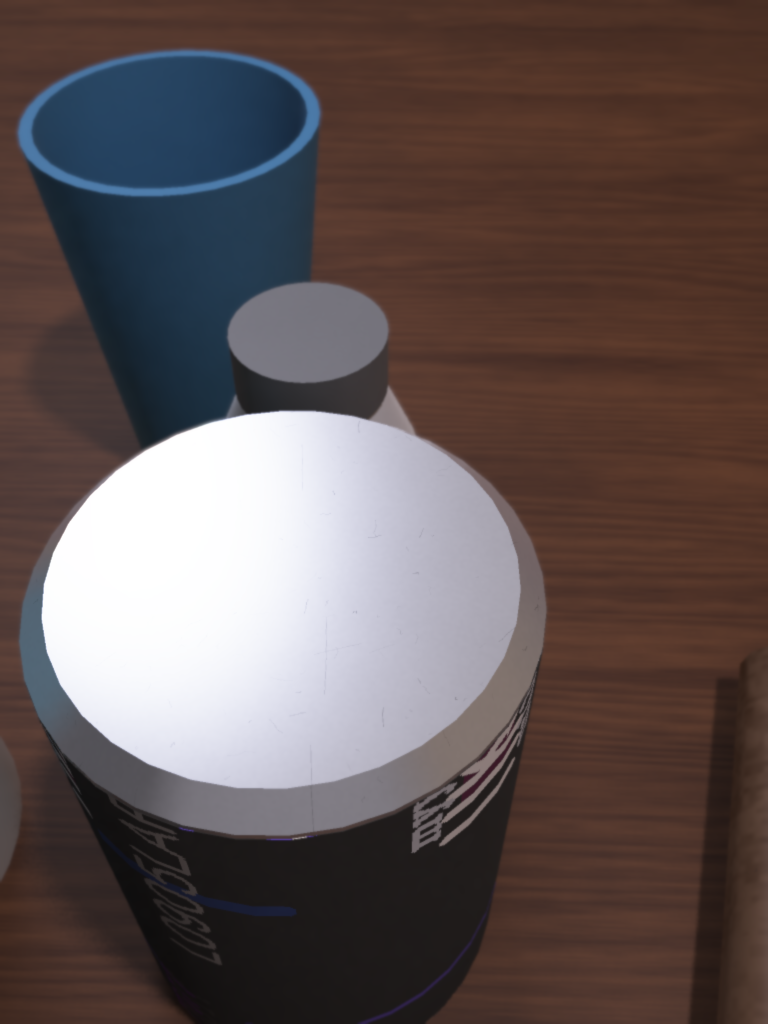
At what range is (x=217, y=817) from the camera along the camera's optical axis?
12.2 cm

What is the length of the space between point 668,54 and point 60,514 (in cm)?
38.1

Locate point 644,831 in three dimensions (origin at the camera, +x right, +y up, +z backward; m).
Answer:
(0.059, -0.073, -0.233)

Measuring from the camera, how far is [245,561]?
0.14 meters

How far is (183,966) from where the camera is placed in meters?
0.17

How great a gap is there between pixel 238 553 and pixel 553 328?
236 millimetres

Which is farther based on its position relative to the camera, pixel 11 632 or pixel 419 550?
pixel 11 632

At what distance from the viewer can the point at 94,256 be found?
9.28 inches

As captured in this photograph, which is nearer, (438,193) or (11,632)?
(11,632)

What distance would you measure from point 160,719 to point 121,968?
113 mm

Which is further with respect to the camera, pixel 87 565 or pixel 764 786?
pixel 764 786

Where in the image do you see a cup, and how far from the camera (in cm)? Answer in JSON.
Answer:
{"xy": [176, 240], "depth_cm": 22.7}

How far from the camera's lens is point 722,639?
0.27m

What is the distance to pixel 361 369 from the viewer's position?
184 millimetres

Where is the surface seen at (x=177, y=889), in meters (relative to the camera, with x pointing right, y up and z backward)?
(-0.028, -0.052, -0.140)

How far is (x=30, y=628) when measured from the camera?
0.456 feet

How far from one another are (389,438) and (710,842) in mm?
133

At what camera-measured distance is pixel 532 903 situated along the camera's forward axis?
222mm
